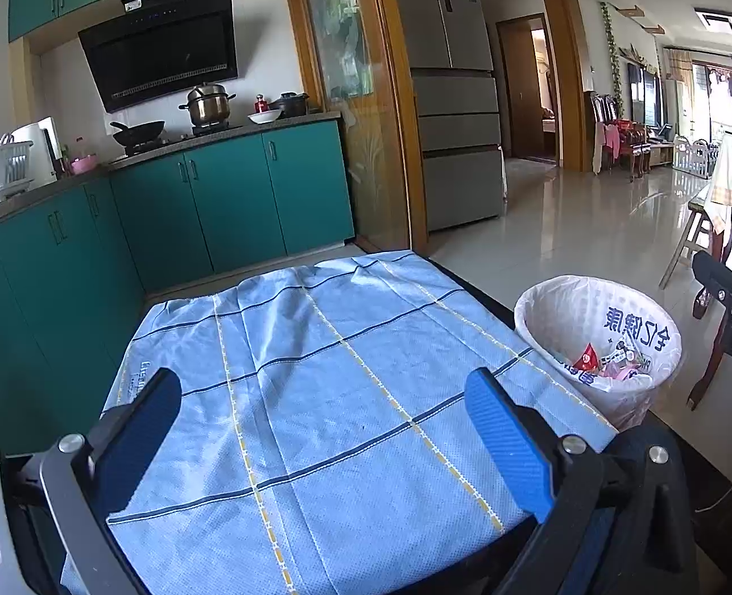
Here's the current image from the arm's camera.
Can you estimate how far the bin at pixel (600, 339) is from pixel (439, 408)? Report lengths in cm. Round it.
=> Around 41 centimetres.
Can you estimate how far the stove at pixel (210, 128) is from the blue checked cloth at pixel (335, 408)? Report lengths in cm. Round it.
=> Around 185 centimetres.
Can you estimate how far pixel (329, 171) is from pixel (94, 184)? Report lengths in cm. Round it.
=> Around 123 centimetres.
